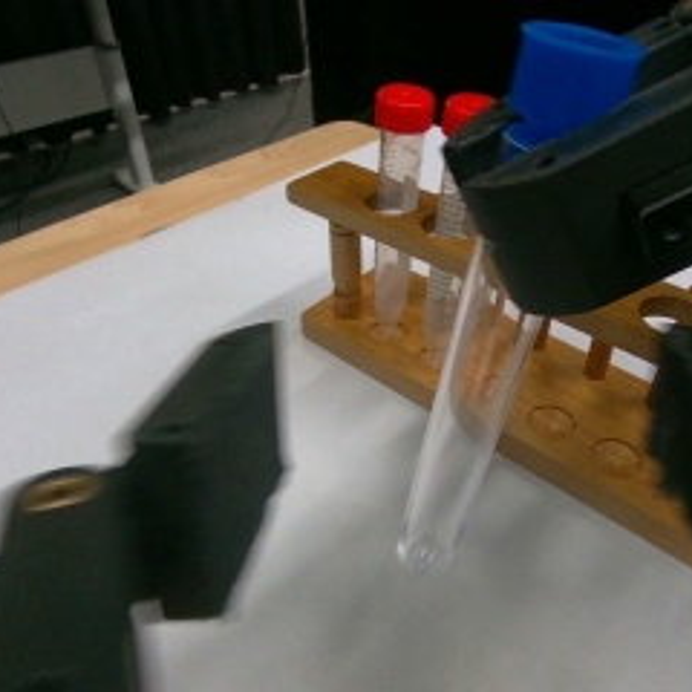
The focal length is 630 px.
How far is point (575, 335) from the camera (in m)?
0.33
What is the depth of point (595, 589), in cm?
22.0
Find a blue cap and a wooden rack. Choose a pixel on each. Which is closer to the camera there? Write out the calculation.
Blue cap: pixel (578, 64), depth ~ 7.9 cm
Wooden rack: pixel (572, 439), depth ~ 25.4 cm
Depths: 7.9 < 25.4
Closer to the camera: blue cap
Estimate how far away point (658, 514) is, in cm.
22.7
